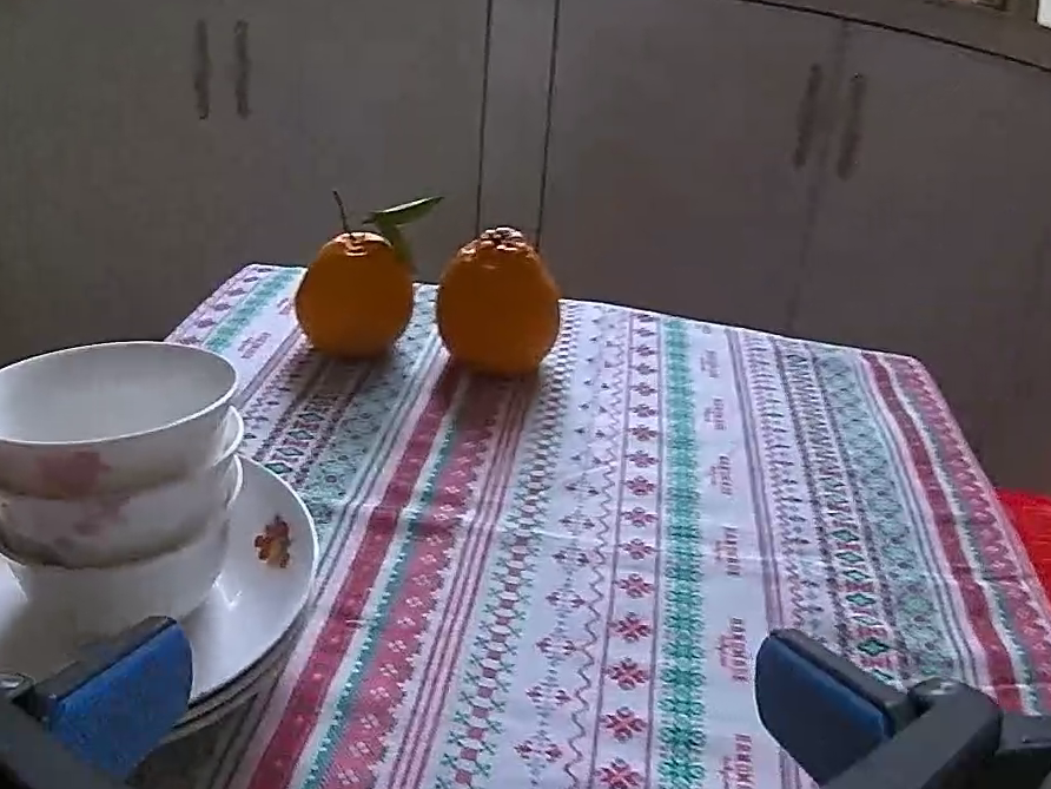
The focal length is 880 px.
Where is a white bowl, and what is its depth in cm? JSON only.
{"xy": [117, 526], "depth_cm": 27.7}
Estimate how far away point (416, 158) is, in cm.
116.2
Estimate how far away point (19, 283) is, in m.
1.330
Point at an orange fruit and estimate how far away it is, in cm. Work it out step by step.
Location: (496, 308)
Edges: (497, 228), (497, 374)
Apparent size = 374 - 228 = 146 px
True size ≈ 9.2 cm
Distance = focal length · true size / apparent size = 880 · 9.2 / 146 = 55.5 cm
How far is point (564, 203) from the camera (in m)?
1.169
